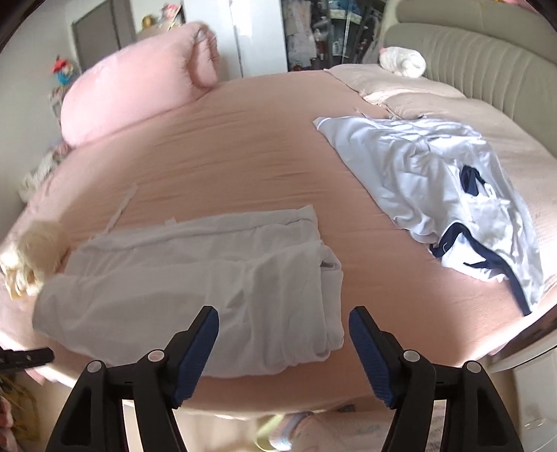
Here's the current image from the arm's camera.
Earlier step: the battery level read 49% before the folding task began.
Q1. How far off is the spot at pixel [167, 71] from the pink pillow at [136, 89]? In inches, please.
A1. ~5.8 inches

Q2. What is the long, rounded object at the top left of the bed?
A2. It is a pink pillow or bolster.

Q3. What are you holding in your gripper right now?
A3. Nothing

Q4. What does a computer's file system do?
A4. It organizes how data is stored and found on a storage device.

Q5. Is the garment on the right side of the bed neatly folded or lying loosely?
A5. It is lying loosely and looks rumpled.

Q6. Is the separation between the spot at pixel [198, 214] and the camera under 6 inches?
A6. nope

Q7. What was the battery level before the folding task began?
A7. 49%

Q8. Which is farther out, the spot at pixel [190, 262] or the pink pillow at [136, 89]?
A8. the pink pillow at [136, 89]

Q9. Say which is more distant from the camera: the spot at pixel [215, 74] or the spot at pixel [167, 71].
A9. the spot at pixel [215, 74]

